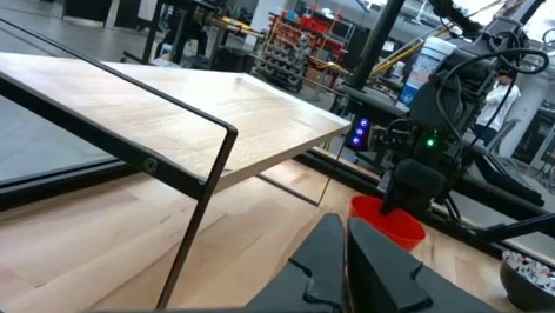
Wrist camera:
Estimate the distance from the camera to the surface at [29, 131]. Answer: 185.2 centimetres
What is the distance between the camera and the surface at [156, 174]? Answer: 23.5 centimetres
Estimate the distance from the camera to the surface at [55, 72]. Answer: 31.5 centimetres
